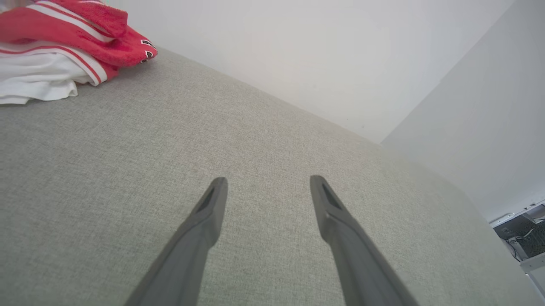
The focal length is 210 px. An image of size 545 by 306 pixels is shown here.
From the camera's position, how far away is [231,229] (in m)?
0.20

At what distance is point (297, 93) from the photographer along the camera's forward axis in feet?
2.14

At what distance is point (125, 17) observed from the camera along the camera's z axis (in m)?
0.25

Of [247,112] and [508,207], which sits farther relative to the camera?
[508,207]

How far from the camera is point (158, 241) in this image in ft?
0.55

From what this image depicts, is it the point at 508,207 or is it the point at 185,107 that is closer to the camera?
the point at 185,107

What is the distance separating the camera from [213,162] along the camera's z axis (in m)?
0.24

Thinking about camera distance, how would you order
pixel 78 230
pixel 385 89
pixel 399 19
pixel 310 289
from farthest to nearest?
pixel 385 89, pixel 399 19, pixel 310 289, pixel 78 230

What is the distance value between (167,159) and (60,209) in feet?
0.30

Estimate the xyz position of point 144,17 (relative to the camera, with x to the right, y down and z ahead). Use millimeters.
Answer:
(-321, -327, 524)

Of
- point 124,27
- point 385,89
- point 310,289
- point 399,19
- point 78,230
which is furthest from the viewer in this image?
point 385,89

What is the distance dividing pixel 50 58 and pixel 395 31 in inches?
26.51

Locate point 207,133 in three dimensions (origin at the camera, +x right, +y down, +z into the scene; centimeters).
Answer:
(-8.1, -1.5, 26.6)

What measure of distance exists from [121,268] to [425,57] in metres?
0.76

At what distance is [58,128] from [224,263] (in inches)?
7.92

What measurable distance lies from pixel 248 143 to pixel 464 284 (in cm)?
35.8

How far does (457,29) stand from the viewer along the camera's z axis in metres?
0.53

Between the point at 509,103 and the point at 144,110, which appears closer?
the point at 144,110

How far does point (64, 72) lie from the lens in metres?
0.21

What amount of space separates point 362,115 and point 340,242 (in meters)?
0.70

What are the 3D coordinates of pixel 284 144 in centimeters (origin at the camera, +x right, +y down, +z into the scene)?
(1.9, -0.2, 31.6)

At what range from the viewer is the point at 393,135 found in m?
0.75

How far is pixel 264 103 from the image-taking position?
0.39 metres
